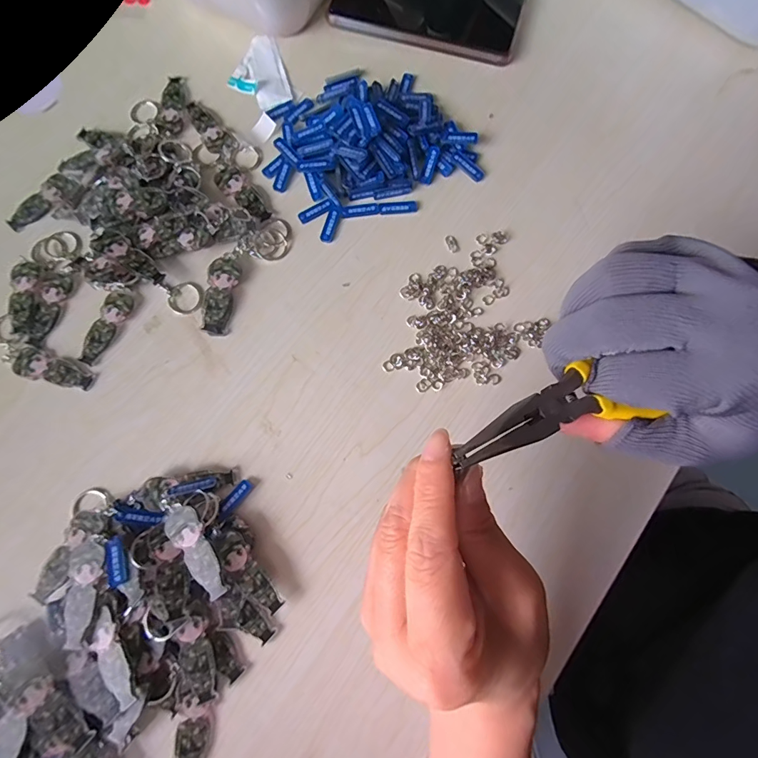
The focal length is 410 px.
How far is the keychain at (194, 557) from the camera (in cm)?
25.6
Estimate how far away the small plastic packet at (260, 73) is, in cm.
35.5
